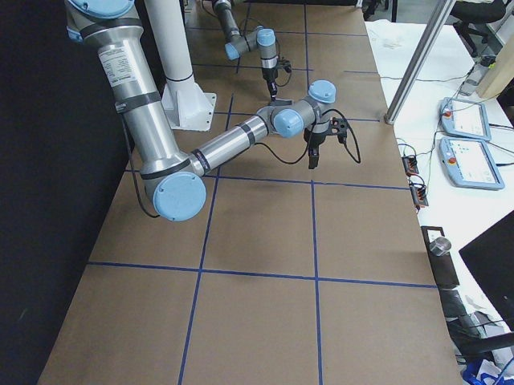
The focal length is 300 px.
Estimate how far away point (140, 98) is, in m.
0.595
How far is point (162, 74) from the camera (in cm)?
129.0
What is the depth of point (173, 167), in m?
0.638
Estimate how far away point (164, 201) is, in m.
0.634
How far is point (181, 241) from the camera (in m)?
1.086
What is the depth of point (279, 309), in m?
0.951
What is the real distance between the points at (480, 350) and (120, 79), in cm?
127.7
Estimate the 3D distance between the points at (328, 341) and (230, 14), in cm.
149.0
